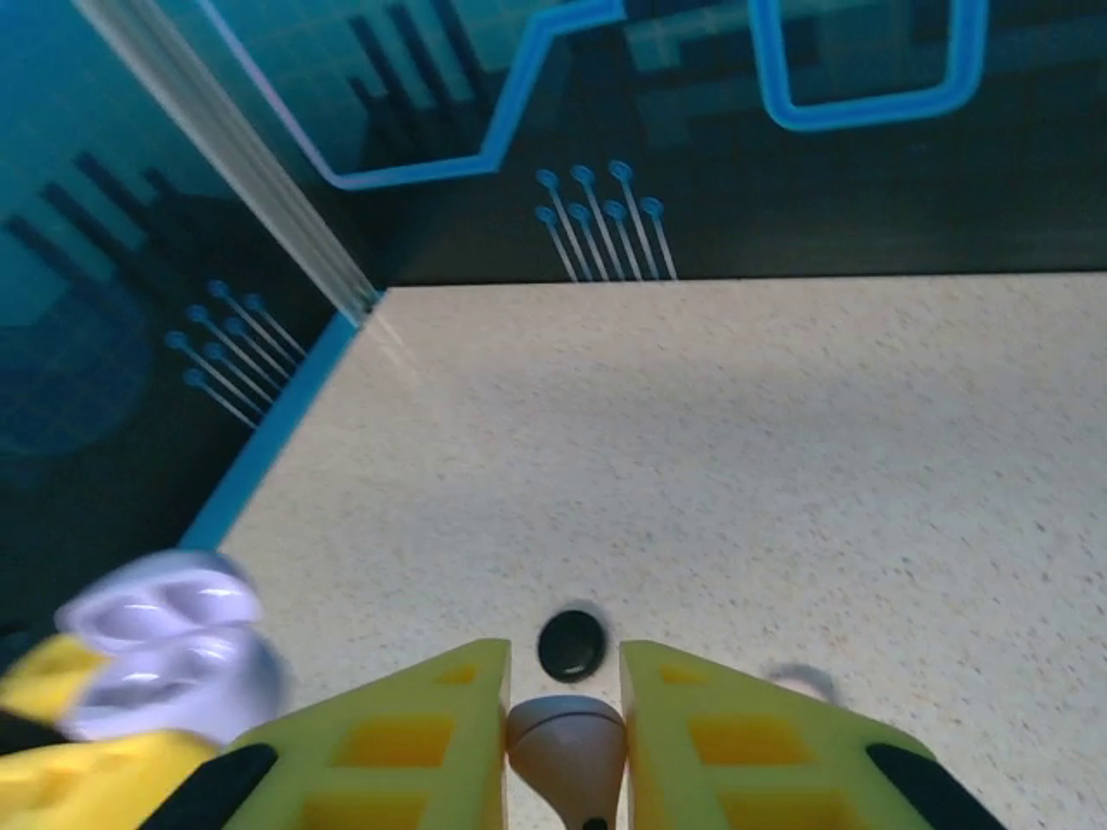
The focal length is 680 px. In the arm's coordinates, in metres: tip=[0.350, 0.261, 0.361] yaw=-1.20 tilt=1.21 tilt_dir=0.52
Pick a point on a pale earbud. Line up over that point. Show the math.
Pale earbud: pixel (566, 744)
Going straight down, the gripper lands at: (566, 673)
Gap right in the image: about 0.000 m
Gap up in the image: about -0.010 m
Image right, in the arm's axes = (cos(yaw), sin(yaw)) = (cos(-1.20), sin(-1.20)) = (0.362, -0.932)
Image up, in the arm's axes = (-sin(yaw), cos(yaw)) = (0.932, 0.362)
Move = gap right * image right + gap up * image up = 0.000 * (0.362, -0.932) + (-0.010) * (0.932, 0.362) = (-0.009, -0.004) m
Target = tip + move = (0.350, 0.261) + (-0.009, -0.004) = (0.341, 0.257) m
Length of the move = sqrt((-0.009)^2 + (-0.004)^2) = 0.010 m
Lined up before the move (within 0.02 m)? 0.010 < 0.02, so yes
